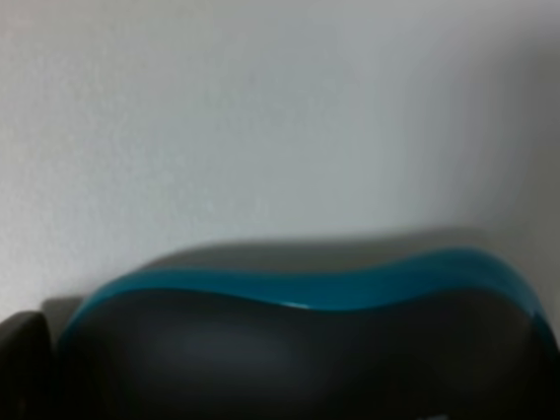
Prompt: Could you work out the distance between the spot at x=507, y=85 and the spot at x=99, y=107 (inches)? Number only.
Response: 3.8

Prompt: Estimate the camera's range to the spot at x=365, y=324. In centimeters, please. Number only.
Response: 11.1

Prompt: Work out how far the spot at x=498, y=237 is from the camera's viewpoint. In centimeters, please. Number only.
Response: 14.8

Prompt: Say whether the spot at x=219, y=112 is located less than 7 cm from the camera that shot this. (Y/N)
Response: N.

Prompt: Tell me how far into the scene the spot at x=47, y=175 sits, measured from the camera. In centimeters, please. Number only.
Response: 13.8

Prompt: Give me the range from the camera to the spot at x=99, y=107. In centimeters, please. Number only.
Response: 13.8

